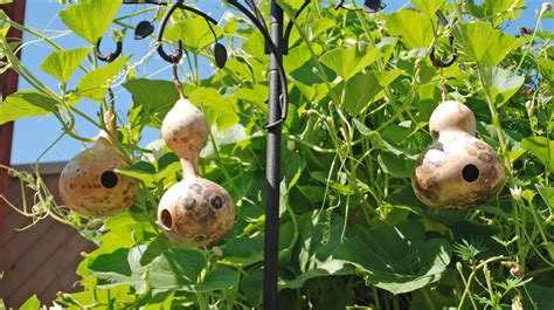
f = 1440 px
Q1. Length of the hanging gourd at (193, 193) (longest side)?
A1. 1.1ft

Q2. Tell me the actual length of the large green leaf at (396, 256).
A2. 0.8ft

